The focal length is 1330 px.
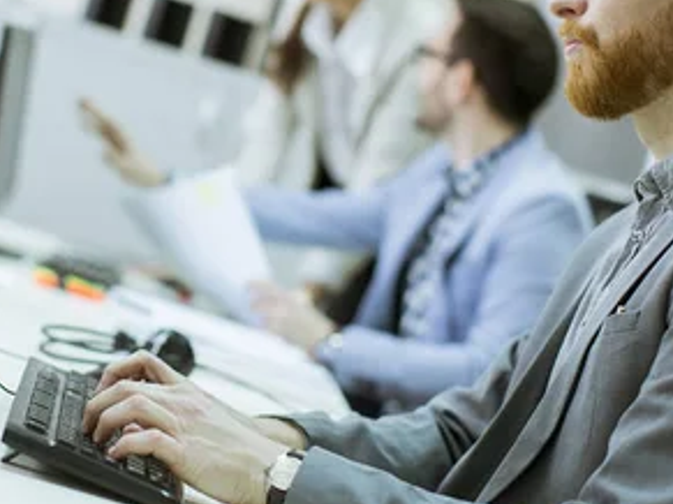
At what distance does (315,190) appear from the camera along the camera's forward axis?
11.3ft

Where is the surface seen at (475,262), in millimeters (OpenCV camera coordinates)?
(252, 18, 2465)

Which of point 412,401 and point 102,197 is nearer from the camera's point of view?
point 412,401

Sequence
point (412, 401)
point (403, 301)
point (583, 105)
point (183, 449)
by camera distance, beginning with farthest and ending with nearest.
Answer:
point (403, 301)
point (412, 401)
point (583, 105)
point (183, 449)

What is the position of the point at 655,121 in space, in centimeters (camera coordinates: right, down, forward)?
(32, -13, 135)

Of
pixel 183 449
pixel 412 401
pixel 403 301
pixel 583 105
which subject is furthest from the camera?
pixel 403 301

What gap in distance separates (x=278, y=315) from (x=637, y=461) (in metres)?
1.48

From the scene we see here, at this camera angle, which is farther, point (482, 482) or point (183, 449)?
point (482, 482)

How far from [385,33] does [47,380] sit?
228 cm

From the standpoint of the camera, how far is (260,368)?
204 centimetres

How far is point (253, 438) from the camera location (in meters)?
1.11

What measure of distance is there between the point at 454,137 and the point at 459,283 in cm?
42

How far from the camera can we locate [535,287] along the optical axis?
2344 millimetres

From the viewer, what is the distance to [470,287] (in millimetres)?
2499

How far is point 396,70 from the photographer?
329cm

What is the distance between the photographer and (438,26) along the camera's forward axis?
304 centimetres

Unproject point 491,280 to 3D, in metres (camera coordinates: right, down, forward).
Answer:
(0.27, 0.05, 2.40)

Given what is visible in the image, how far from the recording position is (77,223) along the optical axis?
3246mm

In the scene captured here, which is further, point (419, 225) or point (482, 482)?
point (419, 225)

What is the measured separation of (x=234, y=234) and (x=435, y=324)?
16.5 inches

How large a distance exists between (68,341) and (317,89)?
1788 millimetres

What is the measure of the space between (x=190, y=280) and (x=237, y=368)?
2.32 ft

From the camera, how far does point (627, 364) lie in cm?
115
